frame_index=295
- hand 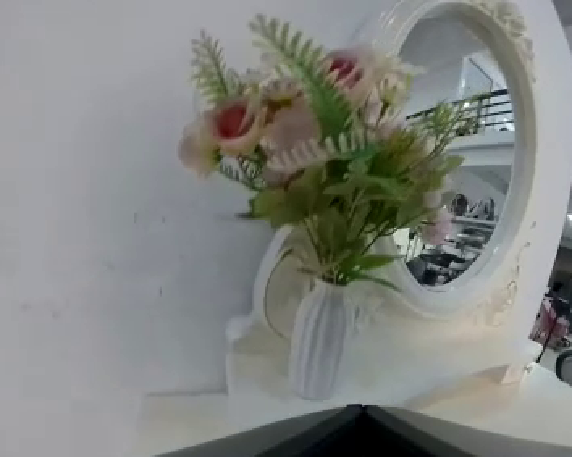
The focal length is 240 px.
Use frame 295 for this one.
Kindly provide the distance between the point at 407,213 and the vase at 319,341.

14.9 cm

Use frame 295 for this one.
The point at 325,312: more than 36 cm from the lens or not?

no

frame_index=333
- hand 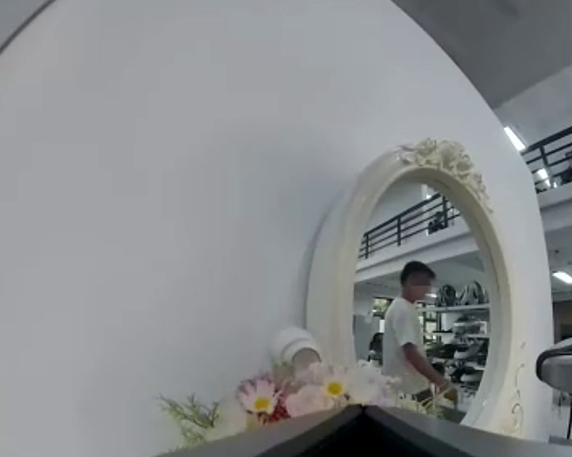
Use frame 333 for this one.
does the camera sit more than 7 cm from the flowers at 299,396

yes

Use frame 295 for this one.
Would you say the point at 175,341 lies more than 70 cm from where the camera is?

no

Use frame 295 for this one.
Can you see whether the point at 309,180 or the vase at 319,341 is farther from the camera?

the vase at 319,341

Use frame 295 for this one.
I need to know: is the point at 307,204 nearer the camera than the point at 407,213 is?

yes

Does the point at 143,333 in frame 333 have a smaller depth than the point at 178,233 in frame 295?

yes

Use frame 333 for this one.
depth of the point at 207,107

38.7 cm

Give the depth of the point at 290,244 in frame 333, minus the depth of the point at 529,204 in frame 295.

-6.4 cm

